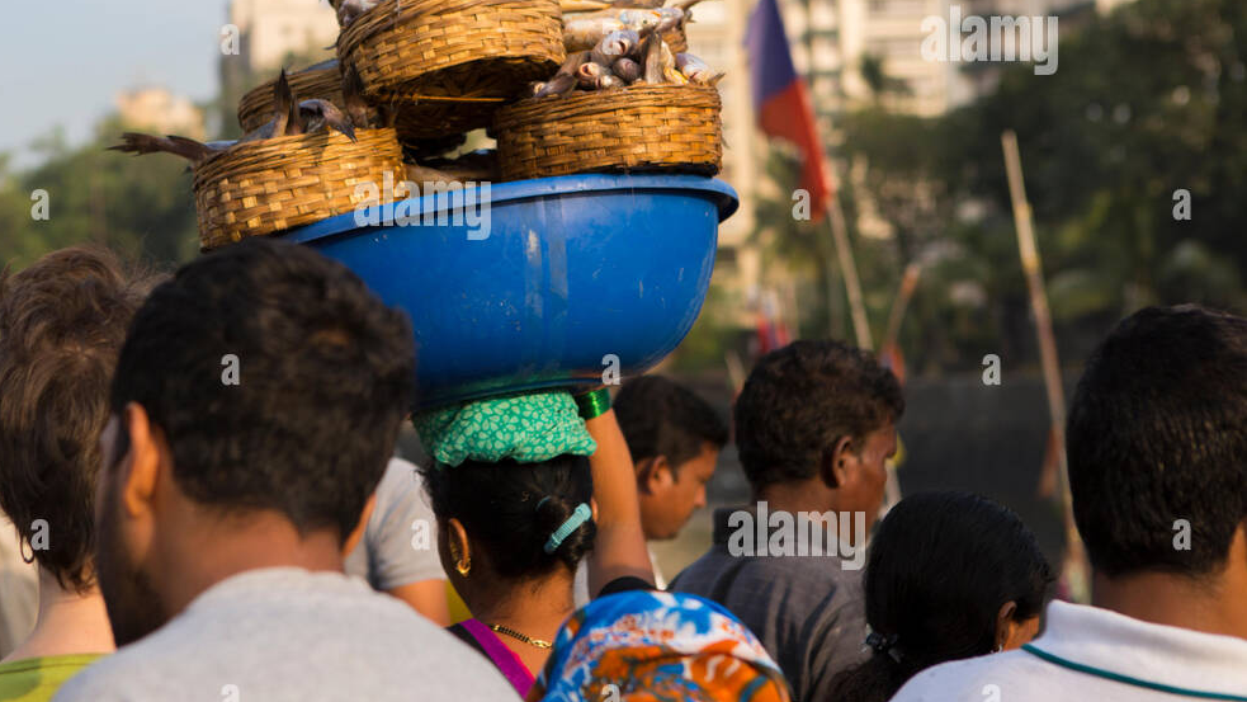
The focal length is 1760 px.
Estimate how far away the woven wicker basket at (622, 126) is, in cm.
283.8
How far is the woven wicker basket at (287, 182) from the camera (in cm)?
279.3
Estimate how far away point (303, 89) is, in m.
3.10
